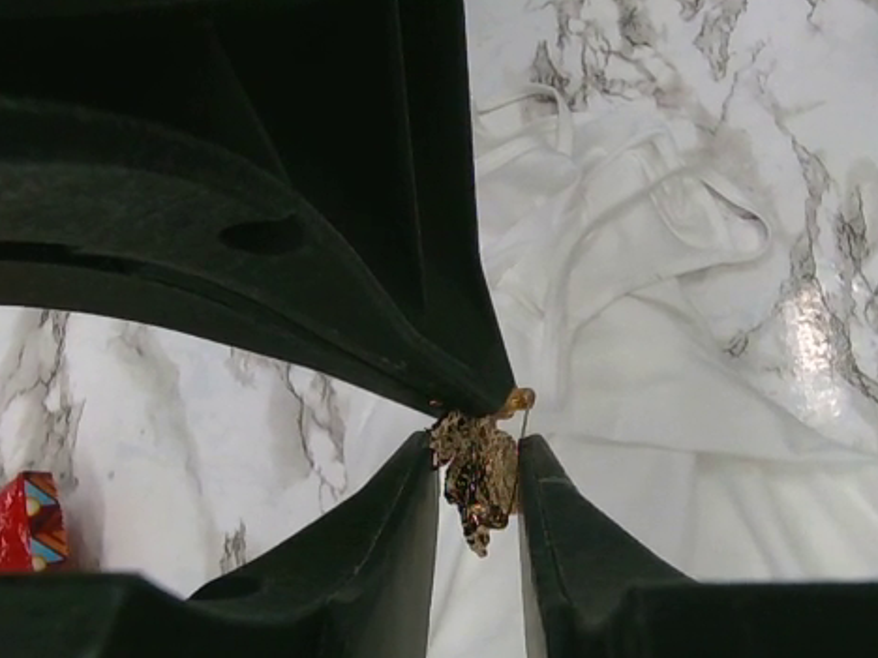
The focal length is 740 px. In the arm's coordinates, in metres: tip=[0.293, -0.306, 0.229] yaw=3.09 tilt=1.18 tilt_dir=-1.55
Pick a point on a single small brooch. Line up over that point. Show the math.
Single small brooch: at (477, 482)
Spot straight below the gripper: (478, 451)
Gap right in the image ~ 0.002 m
Gap up in the image ~ -0.007 m
Image right, in the arm's axes = (cos(yaw), sin(yaw)) = (cos(3.09), sin(3.09)) = (-0.999, 0.052)
Image up, in the arm's axes = (-sin(yaw), cos(yaw)) = (-0.052, -0.999)
Move = gap right * image right + gap up * image up = 0.002 * (-0.999, 0.052) + (-0.007) * (-0.052, -0.999) = (-0.002, 0.007) m
Target = tip + move = (0.293, -0.306) + (-0.002, 0.007) = (0.291, -0.299) m
Distance to move = sqrt((-0.002)**2 + 0.007**2) = 0.007 m
Lined up before the move (within 0.02 m)? 0.007 < 0.02, so yes
